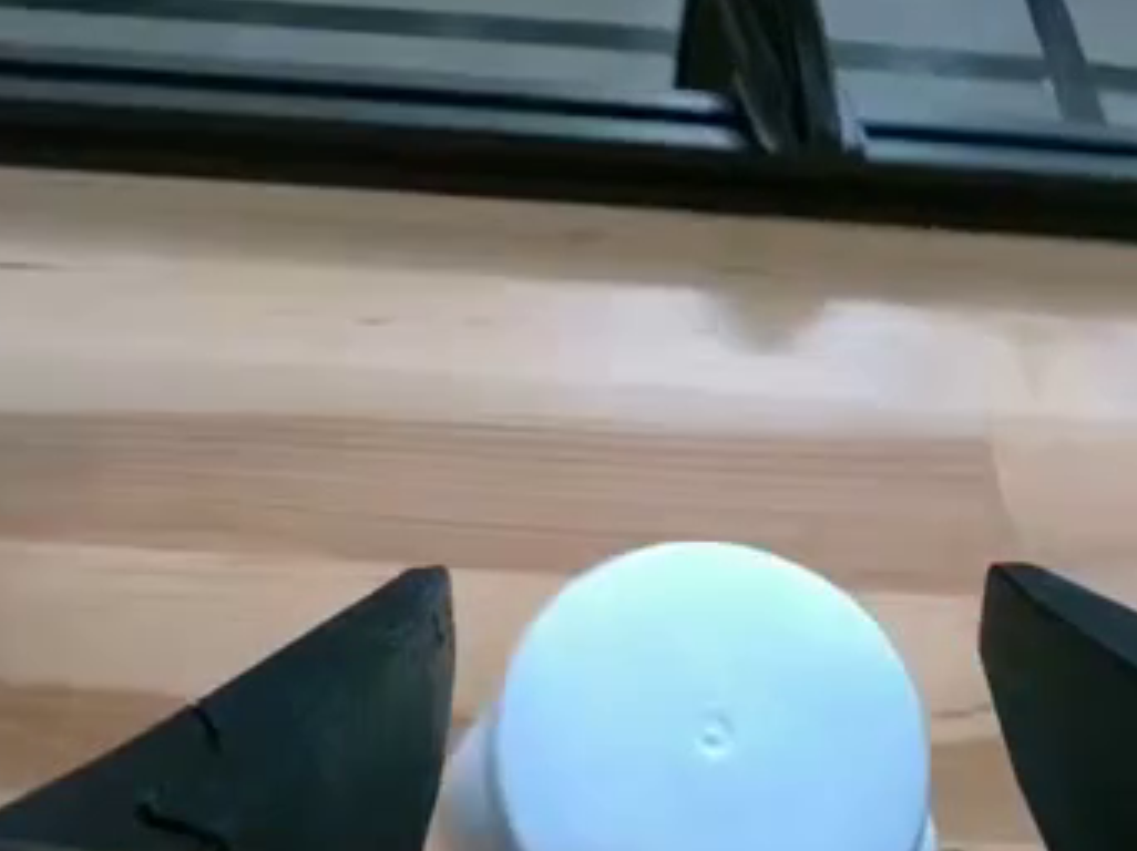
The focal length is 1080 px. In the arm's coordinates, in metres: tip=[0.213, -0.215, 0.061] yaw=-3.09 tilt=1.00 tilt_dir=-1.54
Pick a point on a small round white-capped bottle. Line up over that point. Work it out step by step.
Small round white-capped bottle: pixel (709, 766)
Going straight down, the gripper lands at: (730, 638)
Gap right in the picture ~ -0.003 m
Gap up in the picture ~ -0.014 m
Picture right, in the arm's axes = (cos(yaw), sin(yaw)) = (cos(-3.09), sin(-3.09)) = (-0.999, -0.052)
Picture up, in the arm's axes = (-sin(yaw), cos(yaw)) = (0.052, -0.999)
Move = gap right * picture right + gap up * picture up = -0.003 * (-0.999, -0.052) + (-0.014) * (0.052, -0.999) = (0.002, 0.014) m
Goal = tip + move = (0.213, -0.215) + (0.002, 0.014) = (0.215, -0.201) m
Distance to move = sqrt(0.002**2 + 0.014**2) = 0.014 m
Lined up already (within 0.02 m)? 0.014 < 0.02, so yes
